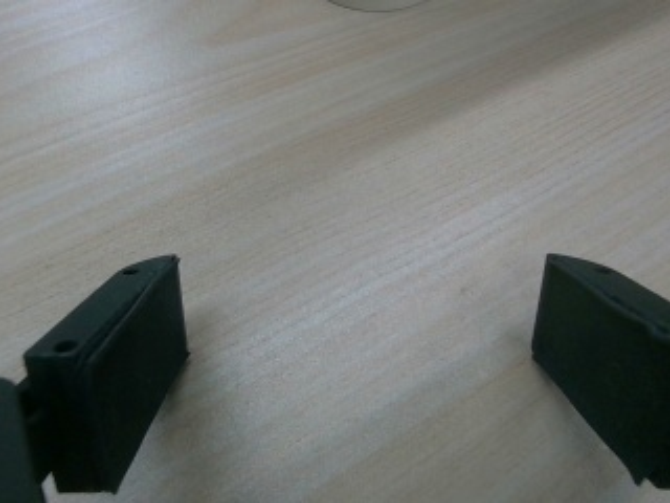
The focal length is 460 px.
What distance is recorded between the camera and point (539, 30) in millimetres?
163

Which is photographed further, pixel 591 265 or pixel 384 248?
pixel 384 248

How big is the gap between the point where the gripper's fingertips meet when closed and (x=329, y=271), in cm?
0.9

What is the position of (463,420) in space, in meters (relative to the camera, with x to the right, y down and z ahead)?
(0.028, 0.037, 0.099)

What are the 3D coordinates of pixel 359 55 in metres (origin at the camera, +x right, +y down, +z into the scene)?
(0.008, -0.066, 0.153)

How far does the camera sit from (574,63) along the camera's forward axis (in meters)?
0.155

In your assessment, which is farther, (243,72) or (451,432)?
(243,72)

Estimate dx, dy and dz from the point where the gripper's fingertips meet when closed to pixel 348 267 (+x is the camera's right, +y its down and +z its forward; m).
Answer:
(-0.004, -0.004, 0.002)

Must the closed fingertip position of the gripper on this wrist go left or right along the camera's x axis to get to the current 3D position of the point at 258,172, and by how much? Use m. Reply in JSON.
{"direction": "left", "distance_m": 0.029}

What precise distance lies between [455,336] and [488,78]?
9.1 cm

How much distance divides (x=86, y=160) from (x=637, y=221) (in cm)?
15.5

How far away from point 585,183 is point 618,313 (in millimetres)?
75

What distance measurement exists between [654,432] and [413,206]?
0.248 ft

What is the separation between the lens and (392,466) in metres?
0.094

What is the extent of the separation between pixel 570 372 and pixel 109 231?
0.364 feet

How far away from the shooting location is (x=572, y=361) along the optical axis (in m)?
0.080

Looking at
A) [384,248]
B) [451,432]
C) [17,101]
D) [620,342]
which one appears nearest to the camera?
[620,342]

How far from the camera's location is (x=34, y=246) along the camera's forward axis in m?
0.115

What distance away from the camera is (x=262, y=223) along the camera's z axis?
0.121m

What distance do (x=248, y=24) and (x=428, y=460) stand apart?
0.487ft

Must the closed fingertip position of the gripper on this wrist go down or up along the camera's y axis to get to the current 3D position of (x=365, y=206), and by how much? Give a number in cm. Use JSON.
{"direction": "up", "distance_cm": 2.0}

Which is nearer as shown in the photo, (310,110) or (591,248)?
(591,248)

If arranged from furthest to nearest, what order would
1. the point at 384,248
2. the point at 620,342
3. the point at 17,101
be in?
the point at 17,101, the point at 384,248, the point at 620,342

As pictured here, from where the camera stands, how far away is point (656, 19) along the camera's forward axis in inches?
6.58

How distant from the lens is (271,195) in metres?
0.125

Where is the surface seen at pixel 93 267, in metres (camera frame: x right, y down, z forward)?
(-0.061, 0.004, 0.113)

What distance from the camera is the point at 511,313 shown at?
111 millimetres
